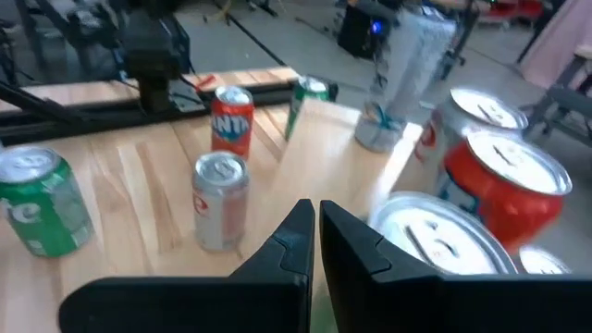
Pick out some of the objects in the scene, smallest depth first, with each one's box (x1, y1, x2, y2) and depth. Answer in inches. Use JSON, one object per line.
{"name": "red soda can", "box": [437, 132, 573, 253], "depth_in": 6.0}
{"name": "silver soda can", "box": [413, 88, 528, 165], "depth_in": 8.2}
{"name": "green soda can", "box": [0, 146, 93, 257], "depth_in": 11.2}
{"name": "silver soda can", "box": [513, 245, 571, 274], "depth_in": 12.3}
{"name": "silver soda can", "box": [192, 151, 250, 251], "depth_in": 12.6}
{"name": "red soda can", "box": [212, 86, 254, 160], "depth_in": 17.4}
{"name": "light wooden board", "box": [0, 100, 422, 333], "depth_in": 17.7}
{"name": "green soda can", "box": [285, 76, 329, 140], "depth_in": 20.6}

